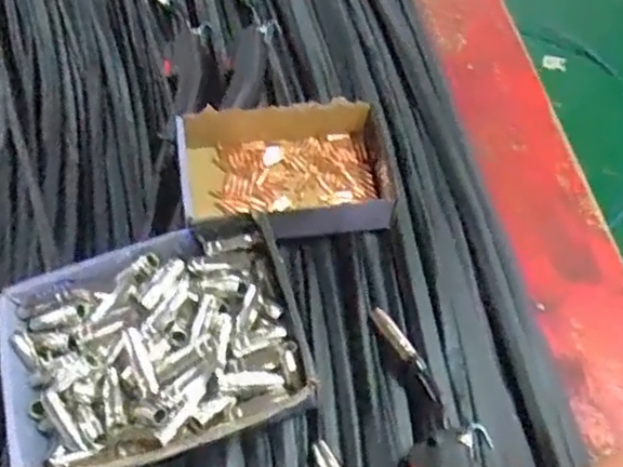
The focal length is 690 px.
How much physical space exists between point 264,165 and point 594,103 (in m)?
1.272

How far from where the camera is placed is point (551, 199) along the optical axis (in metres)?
0.744

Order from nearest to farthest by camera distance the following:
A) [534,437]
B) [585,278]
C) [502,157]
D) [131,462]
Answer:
[131,462] → [534,437] → [585,278] → [502,157]

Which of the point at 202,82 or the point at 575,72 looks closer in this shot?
the point at 202,82

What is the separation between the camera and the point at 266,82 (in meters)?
0.801

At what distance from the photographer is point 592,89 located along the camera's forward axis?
1.798m

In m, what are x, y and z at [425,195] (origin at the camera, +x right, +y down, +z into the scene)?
(0.120, -0.040, 0.727)

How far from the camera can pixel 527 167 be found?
2.530 ft

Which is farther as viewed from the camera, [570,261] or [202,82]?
[202,82]

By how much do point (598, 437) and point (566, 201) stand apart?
0.250m

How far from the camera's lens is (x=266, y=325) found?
59.9 centimetres

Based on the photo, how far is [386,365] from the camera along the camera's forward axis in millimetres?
625

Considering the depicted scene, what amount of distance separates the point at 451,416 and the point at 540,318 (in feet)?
0.499

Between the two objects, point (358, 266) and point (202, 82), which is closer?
point (358, 266)

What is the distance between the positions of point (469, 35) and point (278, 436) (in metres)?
0.556

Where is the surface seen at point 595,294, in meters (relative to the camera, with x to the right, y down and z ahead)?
(0.279, 0.060, 0.680)

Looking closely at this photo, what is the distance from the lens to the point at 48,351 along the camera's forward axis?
617 millimetres

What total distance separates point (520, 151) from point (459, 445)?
369 millimetres

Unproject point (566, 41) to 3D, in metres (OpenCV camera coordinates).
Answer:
(0.685, -0.517, 1.861)

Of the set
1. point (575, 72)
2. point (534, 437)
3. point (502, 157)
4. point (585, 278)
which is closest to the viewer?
point (534, 437)

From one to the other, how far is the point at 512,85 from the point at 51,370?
599mm

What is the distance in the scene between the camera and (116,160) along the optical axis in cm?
80.4

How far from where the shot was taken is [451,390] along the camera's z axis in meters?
0.597
